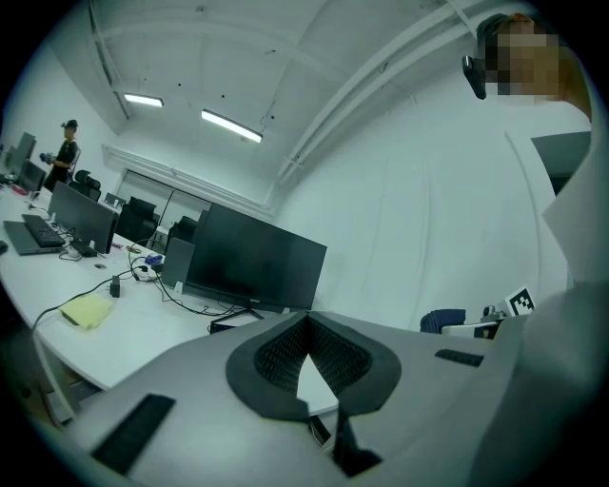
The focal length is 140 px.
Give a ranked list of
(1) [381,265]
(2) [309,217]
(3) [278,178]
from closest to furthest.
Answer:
(1) [381,265] < (2) [309,217] < (3) [278,178]

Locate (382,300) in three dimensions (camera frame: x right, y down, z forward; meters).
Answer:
(0.389, 0.291, 0.652)

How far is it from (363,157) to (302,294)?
1387 millimetres

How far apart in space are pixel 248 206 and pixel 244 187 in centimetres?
49.9

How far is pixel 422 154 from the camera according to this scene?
2.222 ft

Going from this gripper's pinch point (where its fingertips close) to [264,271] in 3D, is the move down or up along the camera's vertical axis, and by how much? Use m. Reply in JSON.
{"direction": "down", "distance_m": 0.078}

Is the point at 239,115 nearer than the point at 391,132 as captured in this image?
No

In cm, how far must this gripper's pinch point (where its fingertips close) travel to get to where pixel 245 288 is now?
57.1

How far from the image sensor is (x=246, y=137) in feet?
7.320

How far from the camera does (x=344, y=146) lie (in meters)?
1.739

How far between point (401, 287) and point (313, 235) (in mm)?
1108

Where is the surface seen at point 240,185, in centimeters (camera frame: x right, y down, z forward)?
(-163.1, -143.1, 328.5)

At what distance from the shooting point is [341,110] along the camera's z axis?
4.307 ft

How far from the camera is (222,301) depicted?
2.095 ft

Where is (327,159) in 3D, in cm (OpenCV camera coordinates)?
(36.3, -135.8, 212.2)

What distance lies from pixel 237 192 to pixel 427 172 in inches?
130.48

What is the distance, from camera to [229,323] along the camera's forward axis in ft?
1.659

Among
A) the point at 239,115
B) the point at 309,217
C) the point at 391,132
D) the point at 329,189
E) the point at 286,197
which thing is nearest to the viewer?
the point at 391,132

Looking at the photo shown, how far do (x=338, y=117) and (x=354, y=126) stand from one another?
0.480 metres

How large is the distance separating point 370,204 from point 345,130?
179.5cm

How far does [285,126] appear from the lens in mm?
2365

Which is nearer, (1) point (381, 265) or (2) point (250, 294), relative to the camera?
(2) point (250, 294)

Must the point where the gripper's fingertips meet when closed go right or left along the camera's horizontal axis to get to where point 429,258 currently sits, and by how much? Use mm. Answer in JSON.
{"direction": "right", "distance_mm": 542}

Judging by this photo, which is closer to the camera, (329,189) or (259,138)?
(329,189)

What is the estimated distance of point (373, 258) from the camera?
2.627 ft

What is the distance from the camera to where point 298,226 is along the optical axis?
2.115m

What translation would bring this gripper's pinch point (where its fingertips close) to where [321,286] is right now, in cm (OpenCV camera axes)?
(12.1, 30.7, 103.5)
